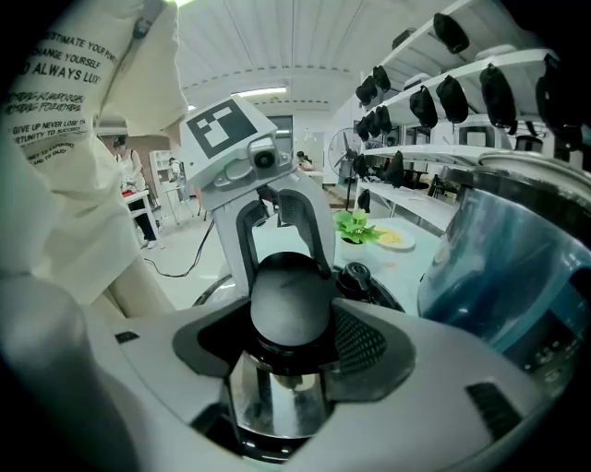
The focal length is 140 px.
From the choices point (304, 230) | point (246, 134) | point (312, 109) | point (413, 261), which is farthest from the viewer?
point (312, 109)

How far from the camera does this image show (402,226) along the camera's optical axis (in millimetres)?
425

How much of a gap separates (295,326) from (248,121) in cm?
17.3

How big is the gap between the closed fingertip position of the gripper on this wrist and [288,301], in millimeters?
21

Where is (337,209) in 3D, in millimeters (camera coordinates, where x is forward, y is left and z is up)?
(2691, -875, 454)

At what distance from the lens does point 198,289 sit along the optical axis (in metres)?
1.00

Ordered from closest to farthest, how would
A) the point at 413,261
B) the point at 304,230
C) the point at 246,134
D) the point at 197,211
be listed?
the point at 246,134 < the point at 304,230 < the point at 413,261 < the point at 197,211

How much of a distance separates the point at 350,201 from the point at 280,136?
10.162 ft

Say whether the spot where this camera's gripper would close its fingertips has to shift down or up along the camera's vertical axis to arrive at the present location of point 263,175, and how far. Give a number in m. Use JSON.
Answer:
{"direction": "up", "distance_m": 0.109}

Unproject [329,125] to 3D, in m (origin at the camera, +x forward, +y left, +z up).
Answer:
(3.549, -1.075, 3.224)

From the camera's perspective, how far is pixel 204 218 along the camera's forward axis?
2427mm

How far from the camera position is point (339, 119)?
11.381 feet

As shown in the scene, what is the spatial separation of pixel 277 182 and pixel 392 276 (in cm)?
27.1

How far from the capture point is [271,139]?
11.4 cm

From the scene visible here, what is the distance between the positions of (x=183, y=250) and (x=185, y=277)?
22.12 inches

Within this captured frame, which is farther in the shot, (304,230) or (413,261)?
(413,261)

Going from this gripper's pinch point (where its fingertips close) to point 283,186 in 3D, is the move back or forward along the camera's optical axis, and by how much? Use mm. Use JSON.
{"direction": "forward", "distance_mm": 30}

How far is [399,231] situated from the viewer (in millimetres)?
379

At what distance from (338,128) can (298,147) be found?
1394 millimetres

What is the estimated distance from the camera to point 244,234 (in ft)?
0.42

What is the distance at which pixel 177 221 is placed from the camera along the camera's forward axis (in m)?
2.31

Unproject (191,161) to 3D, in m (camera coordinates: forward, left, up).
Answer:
(0.102, 0.092, 0.064)

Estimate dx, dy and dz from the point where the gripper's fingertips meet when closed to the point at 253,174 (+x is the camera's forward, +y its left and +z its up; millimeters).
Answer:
(22, 32, 110)

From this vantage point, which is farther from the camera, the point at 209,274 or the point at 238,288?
the point at 209,274

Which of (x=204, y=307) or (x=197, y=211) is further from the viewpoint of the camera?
(x=197, y=211)

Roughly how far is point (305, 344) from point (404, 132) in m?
2.18

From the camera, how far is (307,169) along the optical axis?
3.45m
